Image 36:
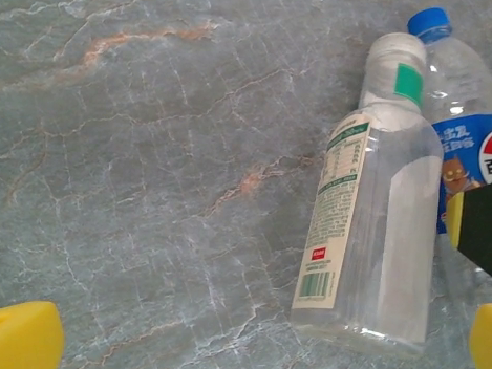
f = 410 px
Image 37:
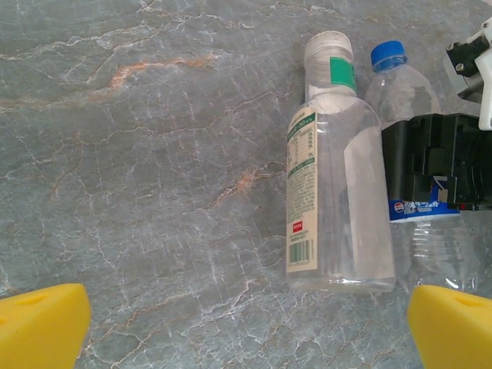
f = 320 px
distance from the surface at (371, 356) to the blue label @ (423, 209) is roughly 4.9 in
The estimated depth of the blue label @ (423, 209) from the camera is 9.6 in.
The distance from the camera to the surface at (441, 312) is 3.2 in.
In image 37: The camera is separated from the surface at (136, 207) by 8.0 in.
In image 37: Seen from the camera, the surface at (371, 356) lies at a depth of 10.2 in.
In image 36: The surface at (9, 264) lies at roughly 7.4 in from the camera.
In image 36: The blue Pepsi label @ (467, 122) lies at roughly 10.4 in from the camera.
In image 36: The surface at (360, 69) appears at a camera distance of 12.3 in.
